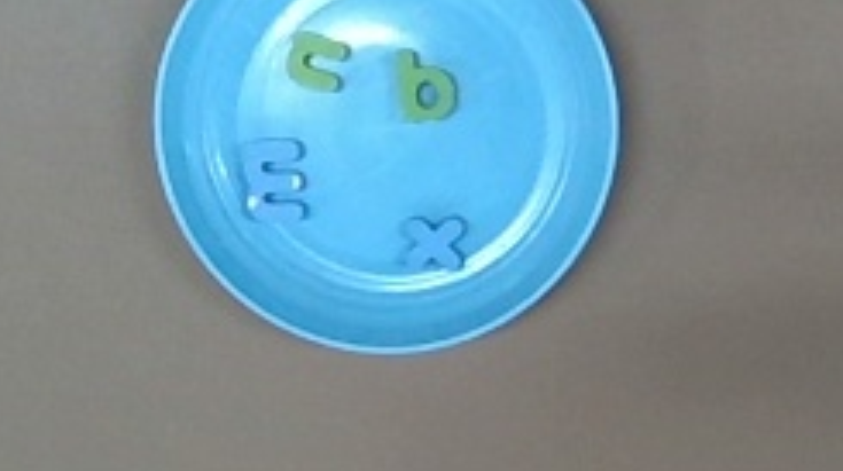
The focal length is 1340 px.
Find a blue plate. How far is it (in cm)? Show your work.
Location: (387, 101)
Endpoints: (156, 123), (617, 123)
Size in pixels = 617 - 156 = 461 px
True size: about 19.9 cm
Distance from the camera = focal length * true size / size in pixels = 1340 * 19.9 / 461 = 57.8 cm
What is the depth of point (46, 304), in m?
0.60
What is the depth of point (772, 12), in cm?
59.9
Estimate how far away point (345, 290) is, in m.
0.60
